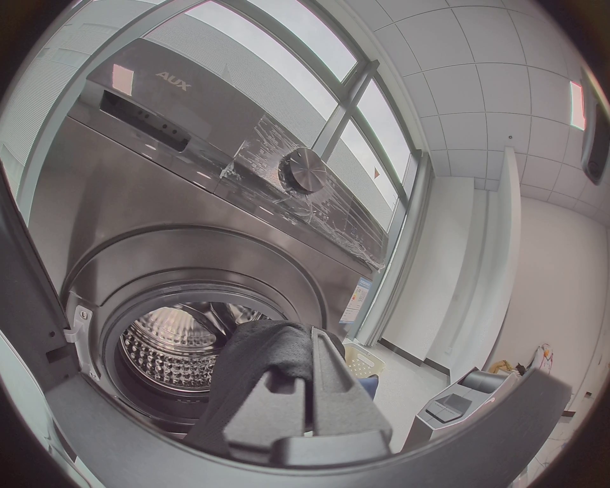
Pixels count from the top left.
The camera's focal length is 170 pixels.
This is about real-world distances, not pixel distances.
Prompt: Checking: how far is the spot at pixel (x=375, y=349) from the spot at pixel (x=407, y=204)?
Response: It comes to 190 centimetres.

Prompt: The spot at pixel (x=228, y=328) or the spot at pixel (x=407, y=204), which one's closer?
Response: The spot at pixel (x=228, y=328) is nearer.

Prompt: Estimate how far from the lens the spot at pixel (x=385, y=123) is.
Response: Estimated at 148 centimetres.

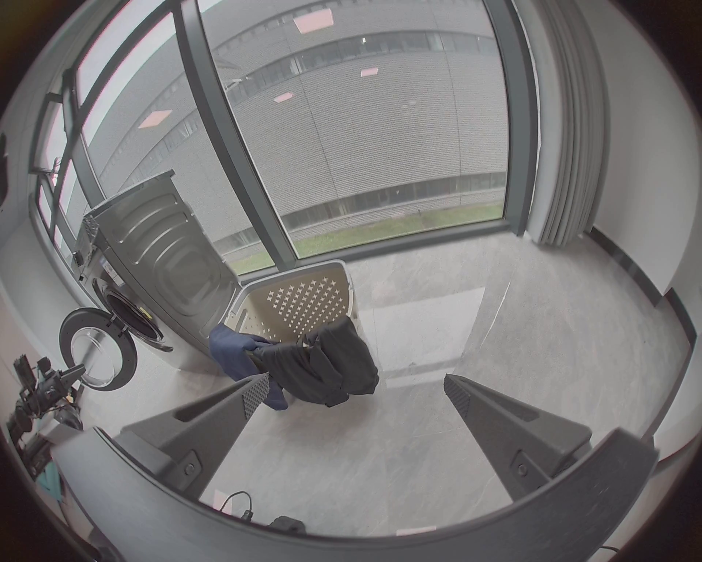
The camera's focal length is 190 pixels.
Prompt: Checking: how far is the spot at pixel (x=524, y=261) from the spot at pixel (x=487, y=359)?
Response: It comes to 64 centimetres.

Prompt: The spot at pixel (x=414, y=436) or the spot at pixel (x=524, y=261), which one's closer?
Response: The spot at pixel (x=414, y=436) is nearer.

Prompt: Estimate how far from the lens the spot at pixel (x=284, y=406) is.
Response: Estimated at 53 centimetres.

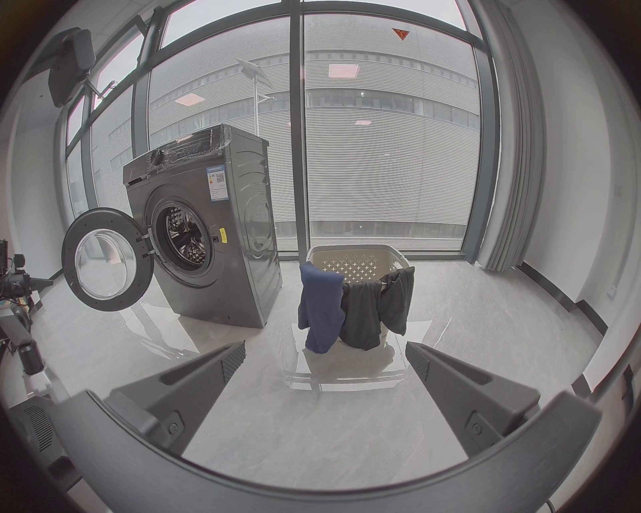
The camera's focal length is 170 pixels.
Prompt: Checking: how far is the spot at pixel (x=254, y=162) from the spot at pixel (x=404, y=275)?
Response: It comes to 71 centimetres.

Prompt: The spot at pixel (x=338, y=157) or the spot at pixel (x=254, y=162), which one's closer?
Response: The spot at pixel (x=254, y=162) is nearer.

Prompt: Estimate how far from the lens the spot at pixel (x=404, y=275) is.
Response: Estimated at 54 centimetres.

